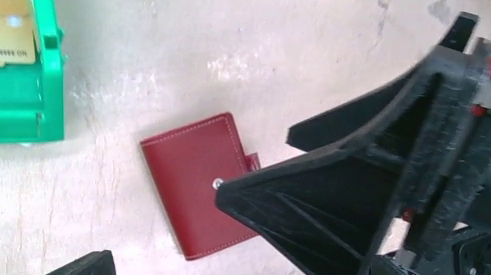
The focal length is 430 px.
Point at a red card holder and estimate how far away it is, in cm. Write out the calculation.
Location: (195, 157)
Endpoints: (189, 125), (234, 243)
Size in the image = sqrt((234 - 189)^2 + (243 - 125)^2) = 126 px
Physical size ≈ 10.7 cm
Distance = focal length * physical size / size in the image = 430 * 10.7 / 126 = 36.5 cm
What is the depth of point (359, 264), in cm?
17.2
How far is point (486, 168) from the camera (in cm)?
15.4
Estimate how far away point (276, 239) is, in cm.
19.1
